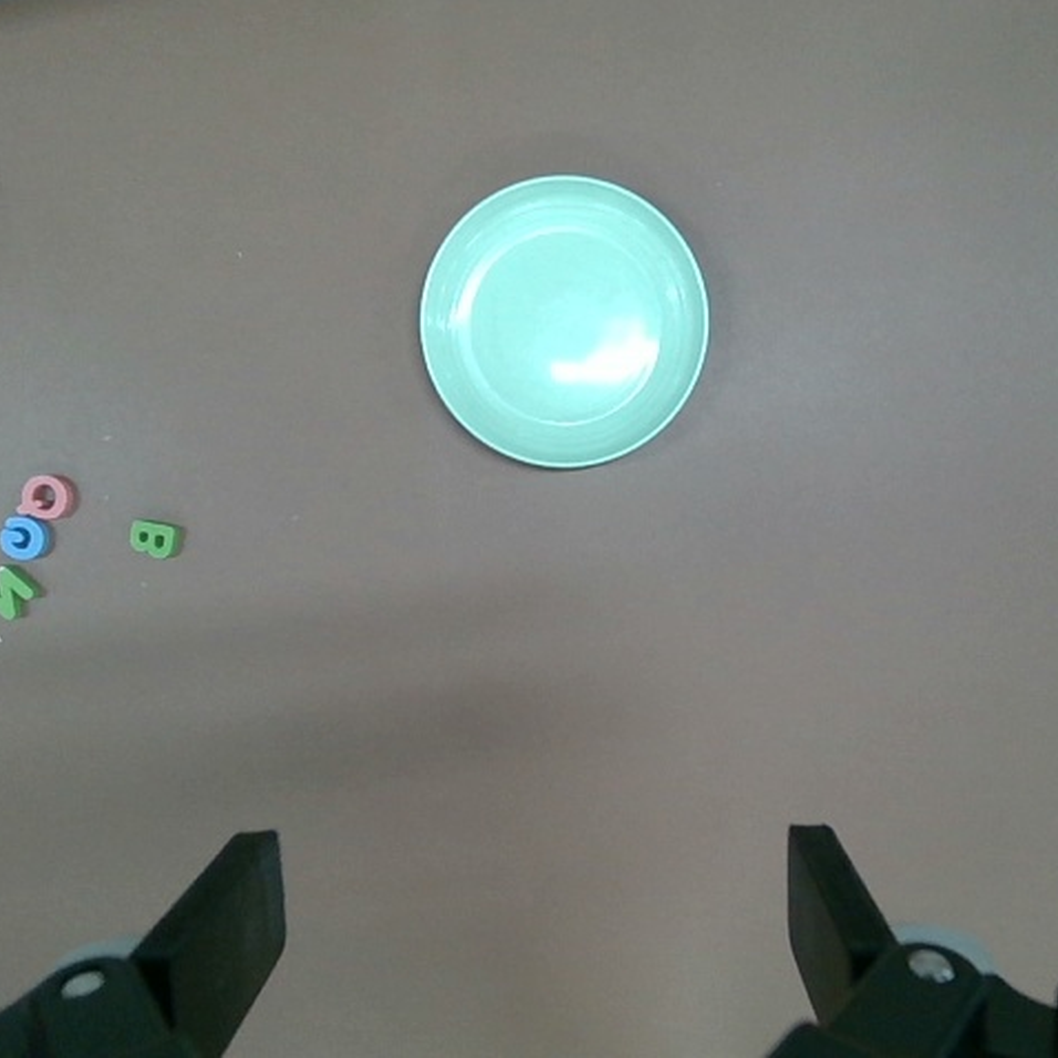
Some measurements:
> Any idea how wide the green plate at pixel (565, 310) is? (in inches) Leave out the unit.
7.8
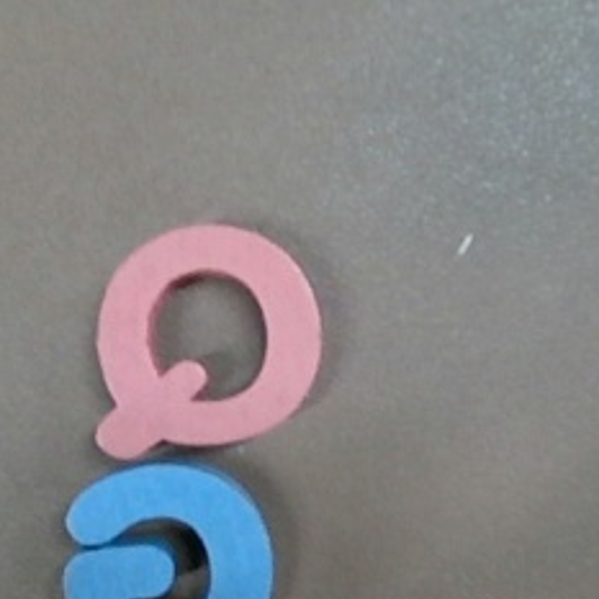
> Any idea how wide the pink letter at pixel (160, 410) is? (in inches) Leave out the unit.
1.3
